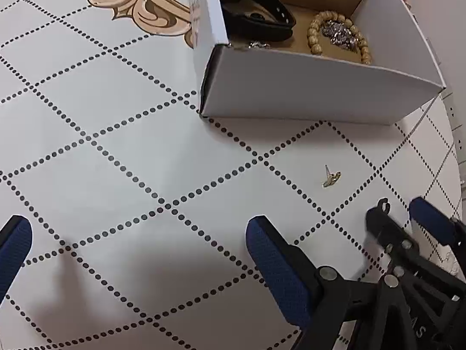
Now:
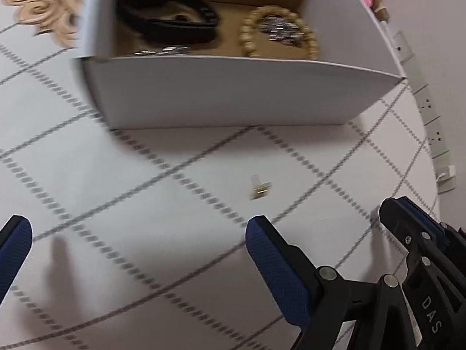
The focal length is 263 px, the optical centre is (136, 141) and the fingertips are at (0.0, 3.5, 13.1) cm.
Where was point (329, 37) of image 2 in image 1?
[379, 45]
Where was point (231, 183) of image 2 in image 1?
[308, 171]
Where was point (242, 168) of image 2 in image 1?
[315, 158]
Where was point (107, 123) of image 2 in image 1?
[200, 110]
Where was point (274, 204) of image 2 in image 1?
[341, 192]
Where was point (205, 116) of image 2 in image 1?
[290, 109]
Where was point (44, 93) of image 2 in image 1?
[133, 77]
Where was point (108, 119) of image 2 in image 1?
[205, 106]
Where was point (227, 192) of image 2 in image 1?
[304, 179]
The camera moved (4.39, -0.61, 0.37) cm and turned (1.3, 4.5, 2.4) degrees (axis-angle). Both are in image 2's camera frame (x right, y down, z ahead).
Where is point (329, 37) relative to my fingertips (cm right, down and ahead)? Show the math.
Same point in image 1: (379, 45)
Lens distortion: too large to triangulate
Depth ≈ 15.7 cm
Right of the camera ≈ 15.5 cm
Down from the camera ≈ -8.4 cm
From the fingertips = (right, down, depth) - fingertips = (15.5, -8.4, 15.7) - (0.0, 3.5, 13.1) = (15.5, -11.9, 2.6) cm
If I closed now, would that point be between the fingertips? no
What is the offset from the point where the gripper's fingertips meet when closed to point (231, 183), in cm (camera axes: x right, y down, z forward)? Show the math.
Same point in image 1: (308, 171)
Lens distortion: too large to triangulate
Depth ≈ 14.6 cm
Right of the camera ≈ 5.6 cm
Down from the camera ≈ 2.5 cm
From the fingertips = (right, down, depth) - fingertips = (5.6, 2.5, 14.6) - (0.0, 3.5, 13.1) = (5.6, -1.0, 1.5) cm
If I closed now, would that point be between the fingertips? no
